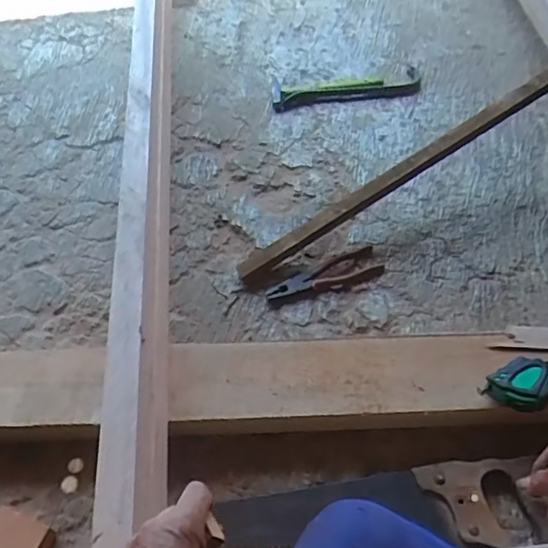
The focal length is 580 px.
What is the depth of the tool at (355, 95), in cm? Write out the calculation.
Edges: (272, 102), (420, 82)
True size across the view ≈ 31.8 cm
Size in pixels = √((420 − 272)² + (102 − 82)²) = 149 px
Depth = focal length × true size ÷ size in pixels = 580 × 31.8 ÷ 149 = 123.8 cm
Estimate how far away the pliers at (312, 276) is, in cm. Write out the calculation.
Edges: (271, 300), (377, 264)
True size across the view ≈ 18.6 cm
Size in pixels = √((377 − 271)² + (300 − 264)²) = 112 px
Depth = focal length × true size ÷ size in pixels = 580 × 18.6 ÷ 112 = 96.3 cm
